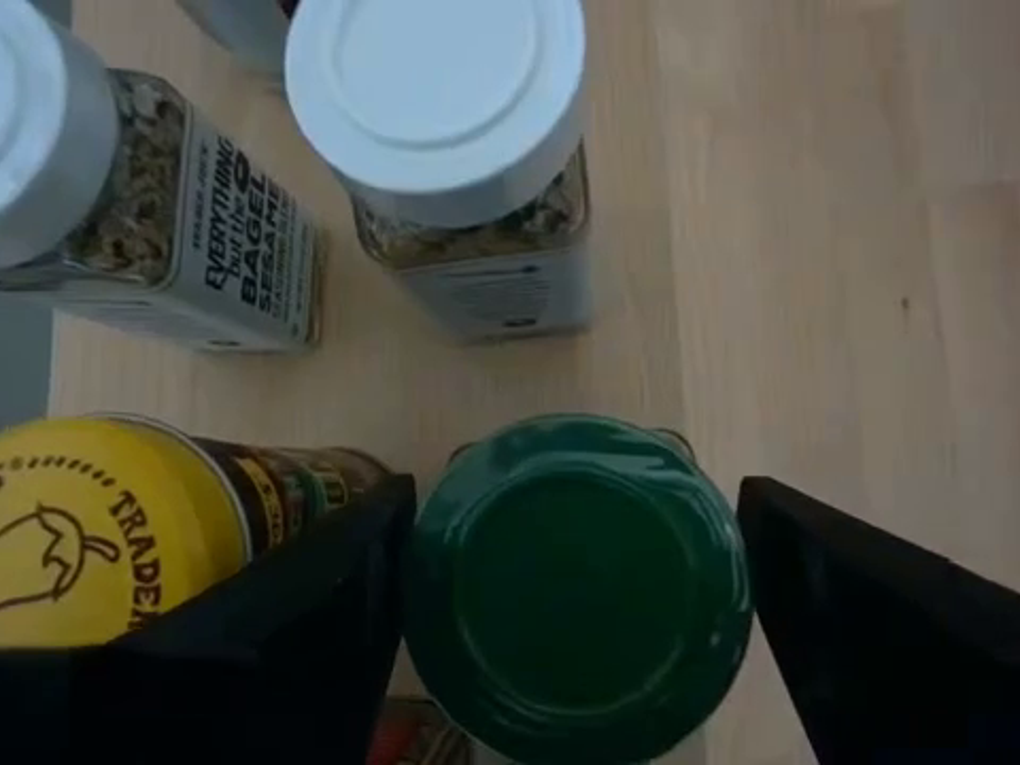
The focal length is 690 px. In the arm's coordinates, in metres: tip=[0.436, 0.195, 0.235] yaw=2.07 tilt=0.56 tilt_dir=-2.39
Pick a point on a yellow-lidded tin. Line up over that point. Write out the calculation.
Yellow-lidded tin: at (62, 557)
Where the gripper would land: (586, 509)
Offset right in the image ≈ -0.066 m
Offset up in the image ≈ -0.007 m
Image right, in the arm's axes = (cos(yaw), sin(yaw)) = (cos(2.07), sin(2.07)) = (-0.479, 0.878)
Image up, in the arm's axes = (-sin(yaw), cos(yaw)) = (-0.878, -0.479)
Move = offset right × image right + offset up × image up = -0.066 × (-0.479, 0.878) + (-0.007) × (-0.878, -0.479) = (0.038, -0.055) m
Goal = tip + move = (0.436, 0.195) + (0.038, -0.055) = (0.474, 0.140) m
Length of the move = √(0.038² + (-0.055)²) = 0.067 m
Lined up to begin with (within 0.02 m)? 0.067 ≥ 0.02, so no
